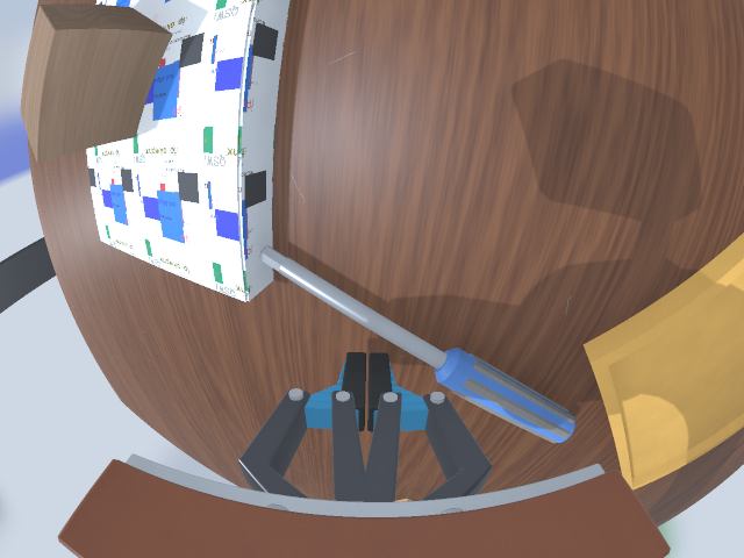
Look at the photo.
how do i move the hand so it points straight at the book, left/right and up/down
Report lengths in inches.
Left 2.3 in, up 3.4 in

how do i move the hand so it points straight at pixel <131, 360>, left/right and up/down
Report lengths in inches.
Left 11.2 in, down 4.0 in

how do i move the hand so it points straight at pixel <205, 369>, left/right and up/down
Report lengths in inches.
Left 4.8 in, down 2.0 in

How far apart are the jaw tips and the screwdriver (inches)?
1.3 in

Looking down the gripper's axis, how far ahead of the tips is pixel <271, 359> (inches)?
1.2 in

